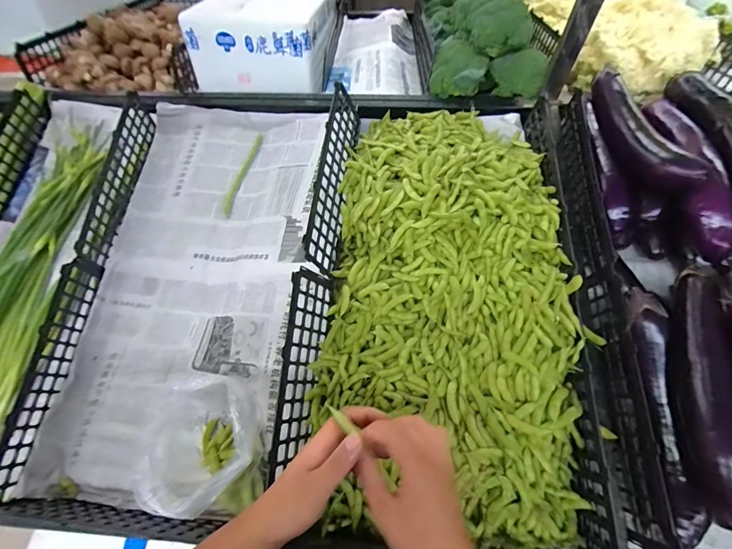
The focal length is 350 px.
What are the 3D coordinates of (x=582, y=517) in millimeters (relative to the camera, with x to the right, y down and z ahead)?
(301, 337, 479)

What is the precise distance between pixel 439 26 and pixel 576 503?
3.388 ft

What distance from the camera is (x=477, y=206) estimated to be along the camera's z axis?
0.56 m

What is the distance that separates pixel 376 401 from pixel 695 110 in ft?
2.38

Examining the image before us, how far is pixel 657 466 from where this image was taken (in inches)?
17.15

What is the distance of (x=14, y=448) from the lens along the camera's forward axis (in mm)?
497

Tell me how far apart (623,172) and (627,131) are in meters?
0.07

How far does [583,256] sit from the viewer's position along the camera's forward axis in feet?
2.01

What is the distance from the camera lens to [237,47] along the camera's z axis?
2.483 feet

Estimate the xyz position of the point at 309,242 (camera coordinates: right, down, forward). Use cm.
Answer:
(-8.3, -4.8, 51.3)

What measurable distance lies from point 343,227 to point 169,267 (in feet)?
1.17

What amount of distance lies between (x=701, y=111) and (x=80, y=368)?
3.756 ft

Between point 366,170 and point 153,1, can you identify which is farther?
point 153,1

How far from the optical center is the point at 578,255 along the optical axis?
2.035 ft

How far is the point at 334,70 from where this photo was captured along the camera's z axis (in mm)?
956

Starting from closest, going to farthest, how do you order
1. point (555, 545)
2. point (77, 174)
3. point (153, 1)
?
point (555, 545), point (77, 174), point (153, 1)

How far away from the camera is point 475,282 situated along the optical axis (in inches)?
21.68

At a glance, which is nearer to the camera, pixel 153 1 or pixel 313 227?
pixel 313 227

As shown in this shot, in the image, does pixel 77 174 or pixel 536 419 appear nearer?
pixel 536 419

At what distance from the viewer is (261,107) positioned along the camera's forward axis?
780mm

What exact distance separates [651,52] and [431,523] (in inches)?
35.12

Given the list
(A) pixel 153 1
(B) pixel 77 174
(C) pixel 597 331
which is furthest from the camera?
(A) pixel 153 1

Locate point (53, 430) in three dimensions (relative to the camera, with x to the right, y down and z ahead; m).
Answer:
(-0.503, 0.251, 0.555)
